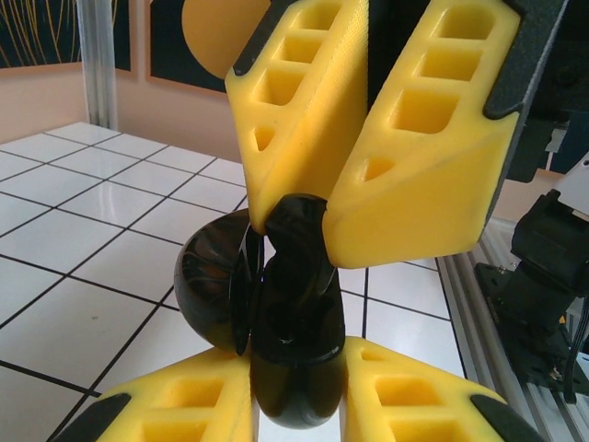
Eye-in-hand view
How much more distant than the spot at (273, 374) is the spot at (114, 199)? (in cm)

The spot at (114, 199) sits 43.1 centimetres further back.

Give the depth of the spot at (498, 73) relative to the camera. (in cm)

The camera is 6.7 centimetres from the spot at (498, 73).

does the spot at (561, 91) sit further than 6.3 centimetres away from the lens
Write 1 for yes and 0 for no.

1

Which one is deeper in the image, the spot at (209, 64) or the spot at (121, 191)?

the spot at (209, 64)

Find the distance between the spot at (503, 152) and the camera. (in cm)

I'd say 6.5 centimetres.

Distance from the spot at (503, 152) to the spot at (561, 91)? (in cm)

I'd say 5.9 centimetres.

